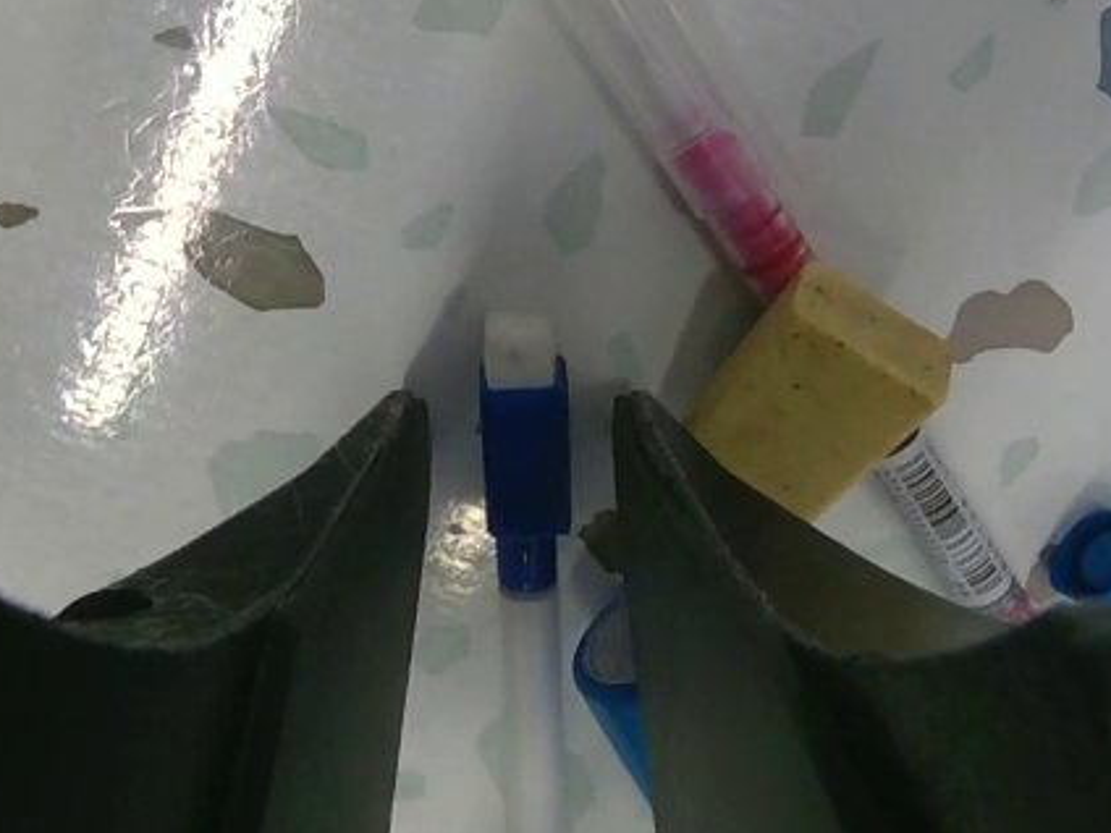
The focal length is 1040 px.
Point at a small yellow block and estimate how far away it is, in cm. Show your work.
Position in the image: (834, 375)
Edges: (749, 333), (890, 450)
Span in pixels = sqrt((890 - 749)^2 + (450 - 333)^2) = 183 px
Physical span ≈ 2.3 cm
Depth = focal length * physical span / span in pixels = 1040 * 2.3 / 183 = 13.1 cm
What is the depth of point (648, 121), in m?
0.141
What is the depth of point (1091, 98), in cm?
14.1
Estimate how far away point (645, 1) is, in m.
0.137
